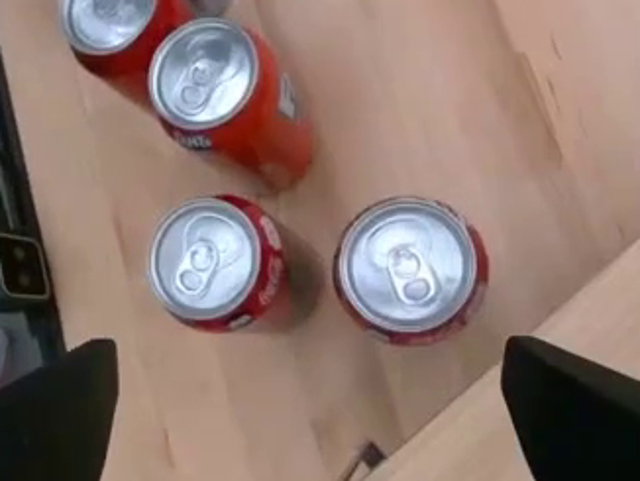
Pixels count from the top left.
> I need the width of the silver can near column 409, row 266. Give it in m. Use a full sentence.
Width-wise, the silver can near column 409, row 266 comes in at 0.060 metres.
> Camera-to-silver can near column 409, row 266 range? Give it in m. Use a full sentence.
The estimated depth of the silver can near column 409, row 266 from the camera is 0.257 metres.
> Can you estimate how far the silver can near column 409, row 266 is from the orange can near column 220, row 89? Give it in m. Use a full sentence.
The distance separating the orange can near column 220, row 89 and the silver can near column 409, row 266 is roughly 0.118 metres.
